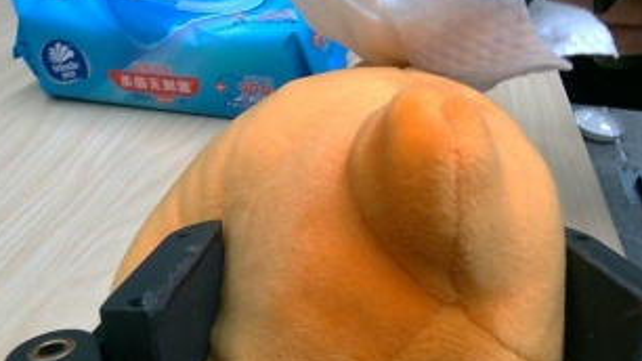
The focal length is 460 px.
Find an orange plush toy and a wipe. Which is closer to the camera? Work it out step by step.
Orange plush toy: at (374, 185), depth ≈ 7.2 cm
Wipe: at (445, 24), depth ≈ 10.0 cm
Comparison: 7.2 < 10.0
Closer to the camera: orange plush toy
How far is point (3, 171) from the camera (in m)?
0.262
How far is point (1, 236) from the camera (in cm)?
22.5
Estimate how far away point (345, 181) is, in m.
0.078
